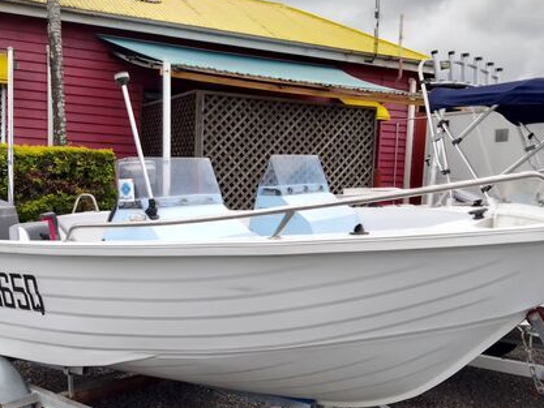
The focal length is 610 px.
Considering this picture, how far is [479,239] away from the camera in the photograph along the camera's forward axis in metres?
2.15

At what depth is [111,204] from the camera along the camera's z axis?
6.53 m

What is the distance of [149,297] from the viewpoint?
244cm

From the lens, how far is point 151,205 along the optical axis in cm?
317

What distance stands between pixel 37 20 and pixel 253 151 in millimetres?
3617

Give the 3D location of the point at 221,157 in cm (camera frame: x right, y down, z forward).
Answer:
(-77, -70, 913)

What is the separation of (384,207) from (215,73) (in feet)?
11.8

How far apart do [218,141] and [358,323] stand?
22.9ft

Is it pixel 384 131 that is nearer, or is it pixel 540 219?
pixel 540 219

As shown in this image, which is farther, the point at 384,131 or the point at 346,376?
the point at 384,131

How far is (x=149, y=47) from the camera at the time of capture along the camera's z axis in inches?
348

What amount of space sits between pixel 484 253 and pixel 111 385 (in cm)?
204

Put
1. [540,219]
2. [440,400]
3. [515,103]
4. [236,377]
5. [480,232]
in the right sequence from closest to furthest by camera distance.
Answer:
1. [480,232]
2. [236,377]
3. [540,219]
4. [440,400]
5. [515,103]

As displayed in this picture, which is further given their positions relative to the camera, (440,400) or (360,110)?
(360,110)

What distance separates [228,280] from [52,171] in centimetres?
431

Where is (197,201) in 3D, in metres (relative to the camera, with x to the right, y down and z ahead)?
(-0.43, -0.01, 3.46)

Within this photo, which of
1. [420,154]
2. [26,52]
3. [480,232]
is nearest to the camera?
[480,232]

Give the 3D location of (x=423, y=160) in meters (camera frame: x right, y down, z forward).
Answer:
(3.05, -0.86, 12.69)

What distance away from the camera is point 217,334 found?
7.89ft

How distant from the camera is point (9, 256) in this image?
2.78 meters

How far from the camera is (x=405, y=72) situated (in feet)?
39.2

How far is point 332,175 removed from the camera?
1052 centimetres

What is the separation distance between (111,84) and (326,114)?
3546mm
